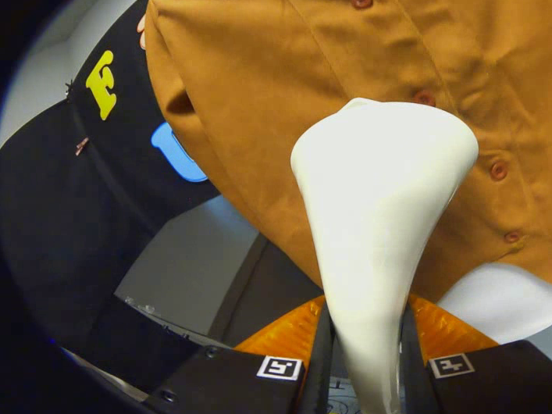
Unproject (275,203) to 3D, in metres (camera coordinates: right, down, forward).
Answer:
(-0.001, -0.004, 0.247)

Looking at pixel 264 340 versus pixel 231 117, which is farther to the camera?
pixel 231 117

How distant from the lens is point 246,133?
0.22 metres

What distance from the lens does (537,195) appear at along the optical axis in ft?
0.41

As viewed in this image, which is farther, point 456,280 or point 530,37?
point 456,280

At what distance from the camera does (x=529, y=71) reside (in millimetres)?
81

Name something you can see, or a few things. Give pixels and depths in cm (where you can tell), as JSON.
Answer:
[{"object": "steamer", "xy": [376, 210]}, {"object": "shirt", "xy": [298, 54], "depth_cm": 15.8}]

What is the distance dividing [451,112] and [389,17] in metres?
0.09

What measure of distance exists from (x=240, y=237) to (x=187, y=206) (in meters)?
0.91

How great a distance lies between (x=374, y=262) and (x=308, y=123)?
0.13 m

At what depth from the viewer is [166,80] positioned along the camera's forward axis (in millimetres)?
226

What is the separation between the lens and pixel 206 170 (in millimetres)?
269

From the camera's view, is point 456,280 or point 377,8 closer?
point 377,8

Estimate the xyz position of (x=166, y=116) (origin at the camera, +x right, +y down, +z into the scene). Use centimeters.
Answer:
(-12.2, -9.9, 23.5)

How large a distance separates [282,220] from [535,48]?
0.905 ft

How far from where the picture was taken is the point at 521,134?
111mm

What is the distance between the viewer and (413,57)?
121 millimetres

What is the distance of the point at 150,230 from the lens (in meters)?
1.35
